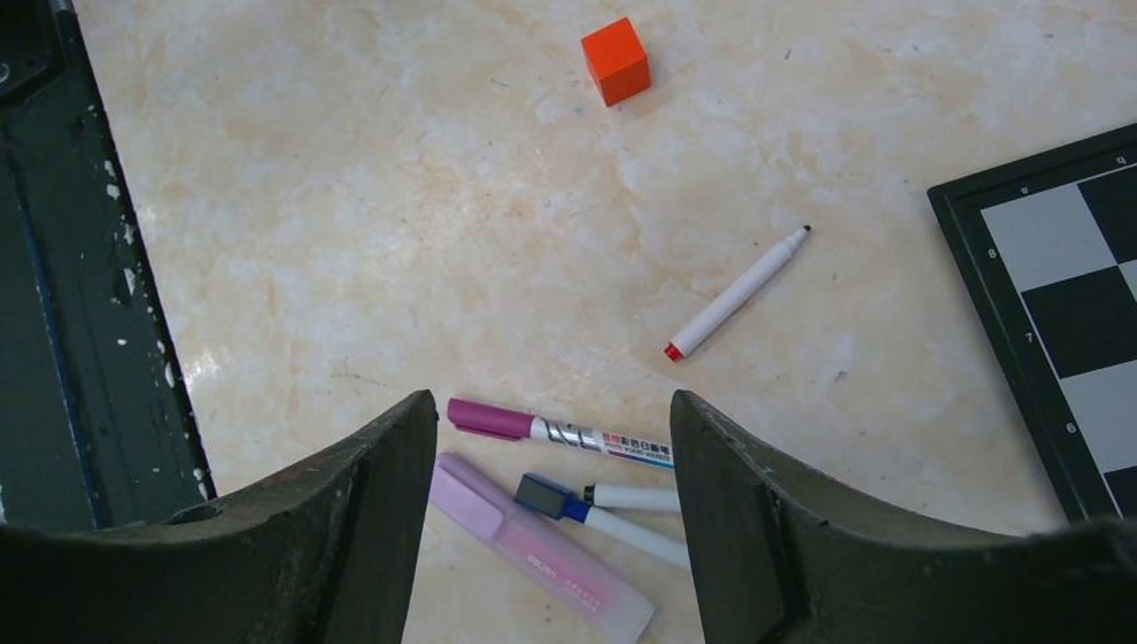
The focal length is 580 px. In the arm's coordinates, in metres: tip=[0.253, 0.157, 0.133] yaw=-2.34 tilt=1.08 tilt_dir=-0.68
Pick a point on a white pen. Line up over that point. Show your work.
White pen: at (688, 338)
Spot straight below the gripper: (604, 424)
Offset right in the image ~ 0.039 m
Offset up in the image ~ 0.036 m
Image right, in the arm's axes = (cos(yaw), sin(yaw)) = (cos(-2.34), sin(-2.34)) = (-0.696, -0.718)
Image up, in the arm's axes = (-sin(yaw), cos(yaw)) = (0.718, -0.696)
Move = offset right * image right + offset up * image up = 0.039 * (-0.696, -0.718) + 0.036 * (0.718, -0.696) = (-0.001, -0.053) m
Goal = tip + move = (0.253, 0.157) + (-0.001, -0.053) = (0.252, 0.104) m
Length of the move = sqrt((-0.001)**2 + (-0.053)**2) = 0.053 m
Lined up already (within 0.02 m)? 0.053 >= 0.02, so no
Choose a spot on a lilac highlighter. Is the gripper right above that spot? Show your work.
Lilac highlighter: at (519, 535)
Spot straight below the gripper: (604, 424)
Offset right in the image ~ -0.037 m
Offset up in the image ~ -0.048 m
Image right, in the arm's axes = (cos(yaw), sin(yaw)) = (cos(-2.34), sin(-2.34)) = (-0.696, -0.718)
Image up, in the arm's axes = (-sin(yaw), cos(yaw)) = (0.718, -0.696)
Move = offset right * image right + offset up * image up = -0.037 * (-0.696, -0.718) + (-0.048) * (0.718, -0.696) = (-0.009, 0.060) m
Goal = tip + move = (0.253, 0.157) + (-0.009, 0.060) = (0.244, 0.217) m
Length of the move = sqrt((-0.009)**2 + 0.060**2) = 0.061 m
Lined up (within 0.02 m)? 0.061 >= 0.02, so no
